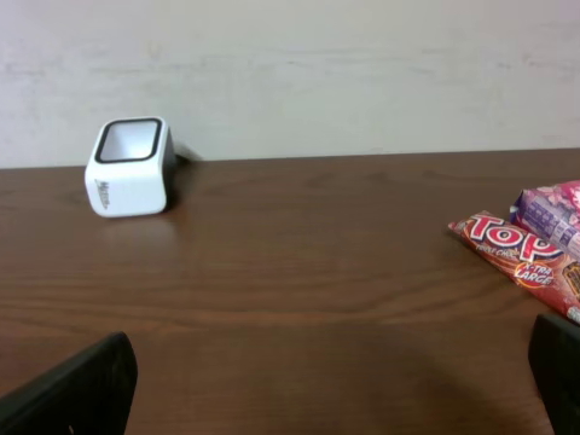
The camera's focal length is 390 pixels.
Question: More than 100 cm between the camera and the spot at pixel (418, 166)? Reply YES or NO.
Answer: NO

Question: From the camera, how far is the spot at pixel (195, 328)? No need to be exact.
Answer: ~33 cm

Question: Could you tell me how far apart the spot at pixel (405, 139) and the spot at pixel (146, 85) really are? No need to be exact.
Answer: ~39 cm

Question: I need to know which is nearer the camera, the spot at pixel (405, 139) or the spot at pixel (111, 382).
Answer: the spot at pixel (111, 382)

Question: Check which of the spot at pixel (370, 325) and the spot at pixel (146, 85) is farther from the camera.
Answer: the spot at pixel (146, 85)

Question: Along the viewing direction, how far away is the spot at pixel (51, 380)? No need to be exact.
Answer: ~7 cm

Question: Checking: how far is the spot at pixel (370, 325) from the spot at pixel (195, 328)? No need to be exact.
Answer: ~14 cm

